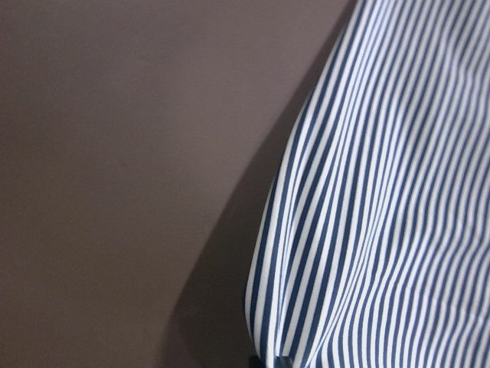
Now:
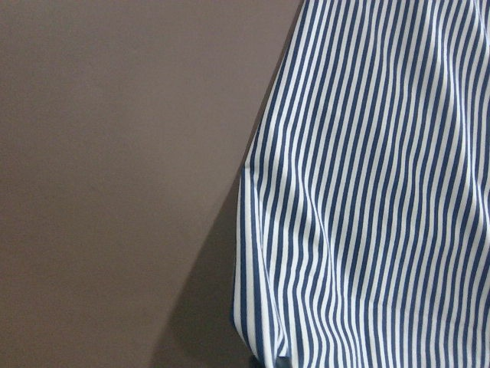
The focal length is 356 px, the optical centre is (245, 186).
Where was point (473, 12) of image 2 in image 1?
out of view
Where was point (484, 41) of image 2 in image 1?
out of view
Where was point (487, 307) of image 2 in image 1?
out of view
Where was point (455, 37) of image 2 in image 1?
out of view
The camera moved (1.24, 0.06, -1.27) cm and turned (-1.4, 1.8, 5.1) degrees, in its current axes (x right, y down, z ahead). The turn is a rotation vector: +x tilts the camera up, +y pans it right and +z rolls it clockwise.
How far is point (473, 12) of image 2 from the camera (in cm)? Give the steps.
Same point in image 1: out of view, so can't triangulate
Depth ≈ 28.3 cm
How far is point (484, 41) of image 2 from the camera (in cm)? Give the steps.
Same point in image 1: out of view, so can't triangulate
Depth ≈ 29.6 cm
